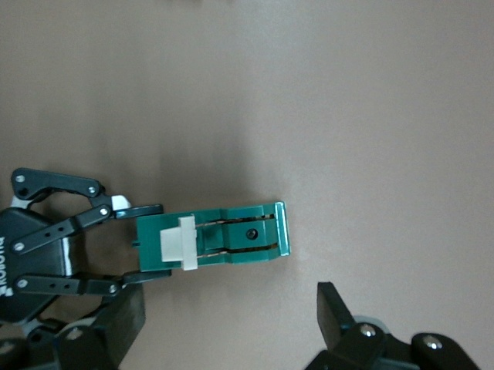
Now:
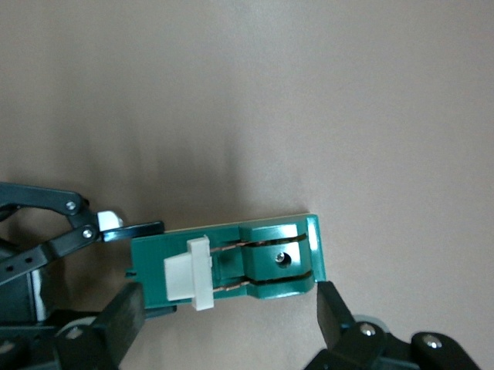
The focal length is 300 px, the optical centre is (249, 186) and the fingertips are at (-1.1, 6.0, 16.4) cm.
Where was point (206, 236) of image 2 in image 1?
[193, 214]
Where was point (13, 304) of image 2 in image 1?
[48, 261]
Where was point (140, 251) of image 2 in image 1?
[144, 226]
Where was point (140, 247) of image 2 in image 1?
[143, 223]
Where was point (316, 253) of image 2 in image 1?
[283, 232]
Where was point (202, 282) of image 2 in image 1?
[189, 249]
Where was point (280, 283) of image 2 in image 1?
[250, 252]
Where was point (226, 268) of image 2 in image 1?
[209, 241]
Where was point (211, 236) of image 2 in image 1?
[197, 215]
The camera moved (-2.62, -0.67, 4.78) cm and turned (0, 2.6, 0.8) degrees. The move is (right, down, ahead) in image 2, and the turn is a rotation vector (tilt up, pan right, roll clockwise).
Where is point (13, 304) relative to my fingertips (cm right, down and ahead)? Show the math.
Match in image 1: (48, 261)
Lens distortion: small
Corrected for the turn = (48, 261) rotated by (0, -2.6, -0.8) degrees = (29, 266)
Parallax in y = 266 - 304 = -38 px
Pixels from centre = 266 - 186 = 80 px
Depth = (focal length · move down - pixels from centre · move ahead) / parallax = (300 · (-0.67) - 80 · 4.78) / (-38) = (-201 - 382.4) / (-38) = -583.4 / (-38) = 15.4 cm
Right of the camera ≈ -12.3 cm
Down from the camera ≈ 6.1 cm
Offset = (right, down, depth) - fingertips = (-12.3, 6.1, 15.4) - (-1.1, 6.0, 16.4) = (-11.2, 0.1, -1.0) cm
If I closed now, would that point be between the fingertips? no
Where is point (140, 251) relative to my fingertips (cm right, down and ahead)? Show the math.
Match in image 1: (144, 226)
Lens distortion: small
Corrected for the turn = (144, 226) rotated by (0, -2.6, -0.8) degrees = (129, 228)
Parallax in y = 228 - 251 = -23 px
Pixels from centre = 228 - 186 = 42 px
Depth = (focal length · move down - pixels from centre · move ahead) / parallax = (300 · (-0.67) - 42 · 4.78) / (-23) = (-201 - 200.76) / (-23) = -401.76 / (-23) = 17.5 cm
Right of the camera = (x - centre x) · depth / focal length = (140 - 249) · 17.5 / 300 = -6.4 cm
Down from the camera = (y - centre y) · depth / focal length = (251 - 186) · 17.5 / 300 = 3.8 cm
Offset = (right, down, depth) - fingertips = (-6.4, 3.8, 17.5) - (-1.1, 6.0, 16.4) = (-5.3, -2.2, 1.1) cm
If I closed now, would that point be between the fingertips? no
